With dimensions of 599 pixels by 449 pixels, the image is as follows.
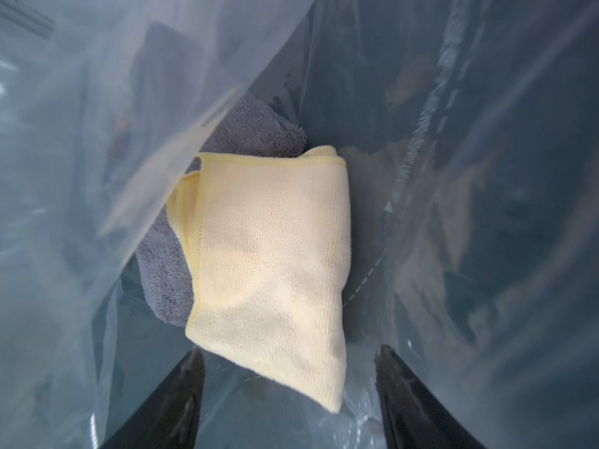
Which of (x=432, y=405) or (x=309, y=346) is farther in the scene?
(x=309, y=346)

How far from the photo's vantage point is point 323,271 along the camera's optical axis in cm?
15.9

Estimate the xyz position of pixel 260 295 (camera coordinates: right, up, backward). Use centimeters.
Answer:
(-2.7, -4.4, -16.8)

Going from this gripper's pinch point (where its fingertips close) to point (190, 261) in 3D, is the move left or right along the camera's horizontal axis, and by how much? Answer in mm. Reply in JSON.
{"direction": "left", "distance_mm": 71}

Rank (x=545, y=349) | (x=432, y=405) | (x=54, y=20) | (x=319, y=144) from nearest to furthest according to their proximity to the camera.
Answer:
(x=432, y=405), (x=545, y=349), (x=319, y=144), (x=54, y=20)

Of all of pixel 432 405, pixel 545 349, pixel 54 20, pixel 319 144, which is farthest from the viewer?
pixel 54 20

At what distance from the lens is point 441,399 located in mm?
166

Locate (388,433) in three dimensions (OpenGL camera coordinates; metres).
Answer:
(0.029, -0.066, -0.088)

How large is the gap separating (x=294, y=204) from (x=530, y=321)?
14.4cm

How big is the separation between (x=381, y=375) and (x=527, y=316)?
0.111 meters

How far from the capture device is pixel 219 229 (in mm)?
169

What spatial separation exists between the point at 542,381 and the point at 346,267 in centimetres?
11.4

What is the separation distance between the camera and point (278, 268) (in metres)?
0.165

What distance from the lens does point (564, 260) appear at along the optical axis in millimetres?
144

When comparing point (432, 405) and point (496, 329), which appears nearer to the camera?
point (432, 405)

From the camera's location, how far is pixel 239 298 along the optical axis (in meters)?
0.171

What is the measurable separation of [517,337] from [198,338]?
7.65 inches

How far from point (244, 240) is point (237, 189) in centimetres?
3.3

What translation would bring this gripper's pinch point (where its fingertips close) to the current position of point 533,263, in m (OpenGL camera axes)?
(0.135, 0.030, -0.054)

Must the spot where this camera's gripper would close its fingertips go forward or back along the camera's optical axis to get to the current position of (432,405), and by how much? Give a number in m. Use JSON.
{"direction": "back", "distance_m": 0.024}

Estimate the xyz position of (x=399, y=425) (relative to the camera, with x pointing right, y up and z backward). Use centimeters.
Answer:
(3.1, -5.9, -8.2)

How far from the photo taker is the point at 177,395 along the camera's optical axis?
71 mm

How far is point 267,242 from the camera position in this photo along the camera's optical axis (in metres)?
0.166

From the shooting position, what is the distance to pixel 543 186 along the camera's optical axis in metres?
0.148

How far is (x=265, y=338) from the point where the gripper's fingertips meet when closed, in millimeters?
75

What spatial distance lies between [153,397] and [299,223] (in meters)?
0.114

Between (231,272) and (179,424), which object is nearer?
(179,424)
